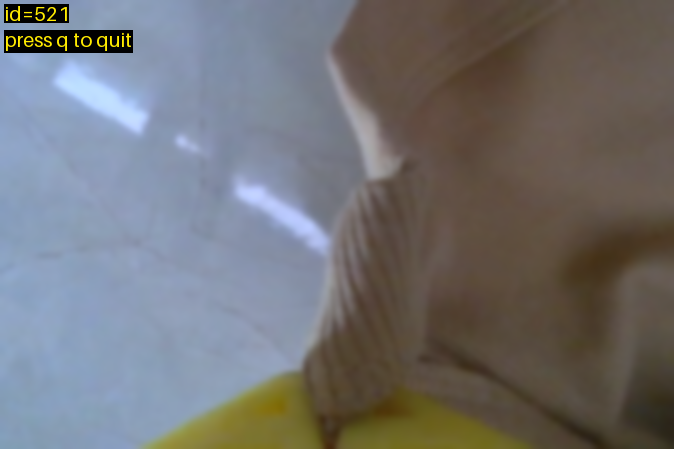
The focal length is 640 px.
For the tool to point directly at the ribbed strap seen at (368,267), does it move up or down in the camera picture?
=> Up.
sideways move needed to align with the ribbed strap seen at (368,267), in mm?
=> 5 millimeters to the right.
